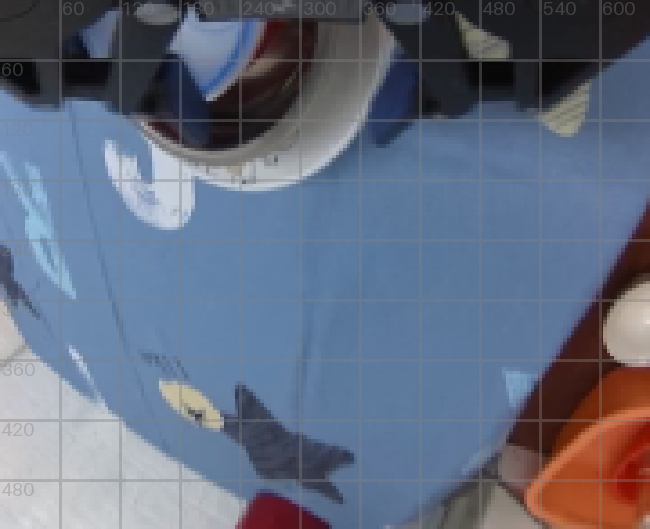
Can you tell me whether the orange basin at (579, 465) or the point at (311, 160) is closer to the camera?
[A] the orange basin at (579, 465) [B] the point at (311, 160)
[B] the point at (311, 160)
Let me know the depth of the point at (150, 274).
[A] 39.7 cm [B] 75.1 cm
[A] 39.7 cm
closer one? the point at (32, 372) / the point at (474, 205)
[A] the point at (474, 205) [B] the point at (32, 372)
[A] the point at (474, 205)
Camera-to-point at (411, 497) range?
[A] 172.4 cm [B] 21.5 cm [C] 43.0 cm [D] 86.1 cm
[C] 43.0 cm
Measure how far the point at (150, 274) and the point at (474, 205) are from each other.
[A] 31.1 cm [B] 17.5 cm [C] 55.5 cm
[A] 31.1 cm
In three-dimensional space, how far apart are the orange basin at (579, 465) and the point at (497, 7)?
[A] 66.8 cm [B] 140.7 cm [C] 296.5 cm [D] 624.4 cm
[A] 66.8 cm
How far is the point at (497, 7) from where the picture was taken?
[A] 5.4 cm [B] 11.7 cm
[A] 5.4 cm
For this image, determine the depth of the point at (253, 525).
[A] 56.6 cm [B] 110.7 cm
[A] 56.6 cm
